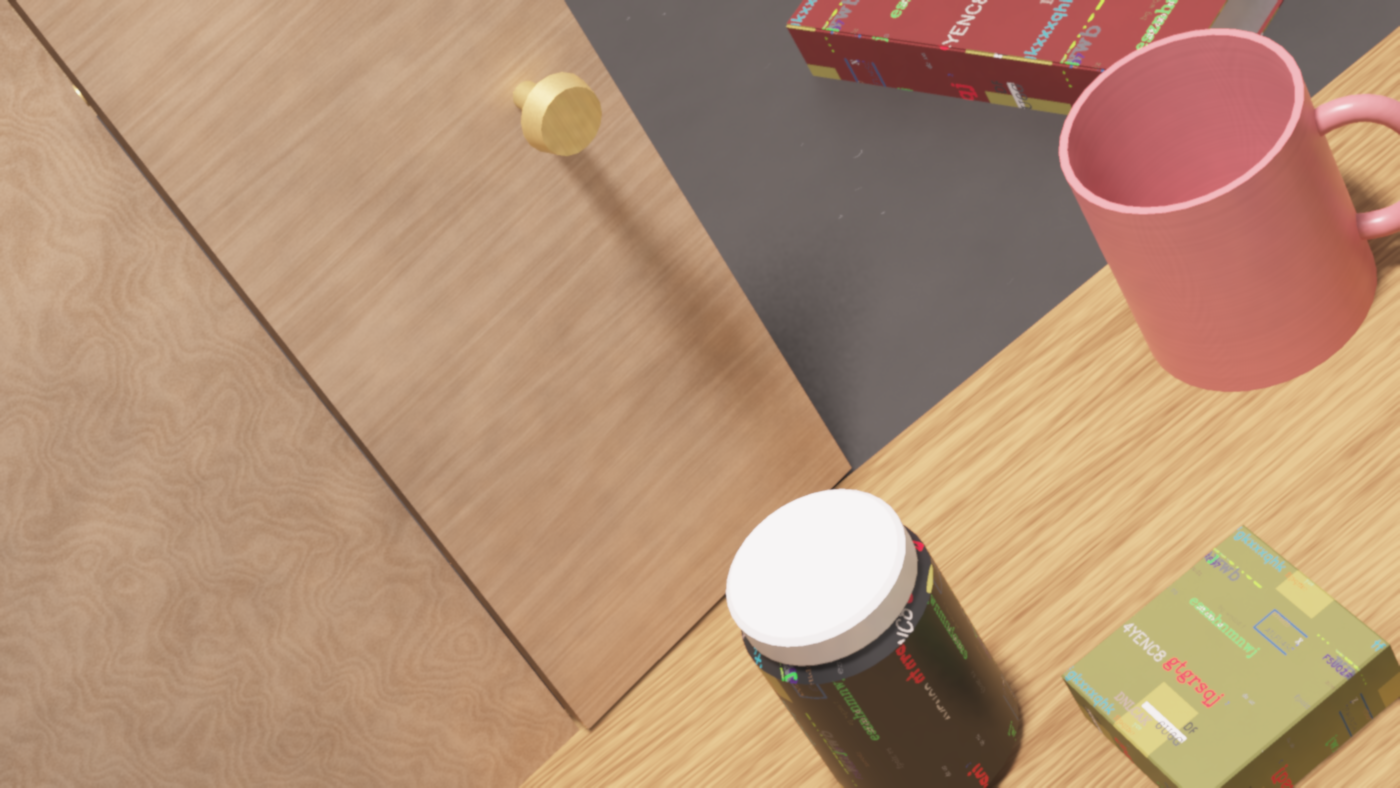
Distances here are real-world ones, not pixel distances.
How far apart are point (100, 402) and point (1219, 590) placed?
37.9 centimetres

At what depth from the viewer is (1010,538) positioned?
1112 mm

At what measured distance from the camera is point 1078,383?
1.15m

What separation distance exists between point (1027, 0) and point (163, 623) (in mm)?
471

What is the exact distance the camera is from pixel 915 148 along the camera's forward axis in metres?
1.28

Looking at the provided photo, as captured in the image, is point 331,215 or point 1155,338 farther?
point 1155,338

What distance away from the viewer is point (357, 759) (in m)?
1.08

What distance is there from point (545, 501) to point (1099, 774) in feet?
0.72

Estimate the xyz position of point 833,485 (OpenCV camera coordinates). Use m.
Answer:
(0.052, 0.036, 1.163)

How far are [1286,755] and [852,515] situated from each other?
162 mm

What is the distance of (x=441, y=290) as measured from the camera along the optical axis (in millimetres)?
1013

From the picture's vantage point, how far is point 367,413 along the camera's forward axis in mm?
1015

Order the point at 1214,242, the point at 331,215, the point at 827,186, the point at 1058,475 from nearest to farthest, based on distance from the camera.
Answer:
the point at 331,215
the point at 1214,242
the point at 1058,475
the point at 827,186

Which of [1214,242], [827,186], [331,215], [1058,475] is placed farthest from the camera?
[827,186]

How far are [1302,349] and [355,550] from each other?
0.35m

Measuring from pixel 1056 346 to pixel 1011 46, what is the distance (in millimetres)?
148

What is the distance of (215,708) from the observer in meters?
1.04

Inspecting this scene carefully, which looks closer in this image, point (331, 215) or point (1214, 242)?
point (331, 215)

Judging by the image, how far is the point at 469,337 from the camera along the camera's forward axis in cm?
102.8

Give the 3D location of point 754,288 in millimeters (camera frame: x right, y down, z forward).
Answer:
(23, -44, 1263)

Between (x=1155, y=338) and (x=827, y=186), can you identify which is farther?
(x=827, y=186)

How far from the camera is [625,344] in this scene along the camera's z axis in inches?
42.19

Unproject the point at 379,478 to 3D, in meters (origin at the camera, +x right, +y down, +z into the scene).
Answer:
(-0.111, 0.029, 1.036)
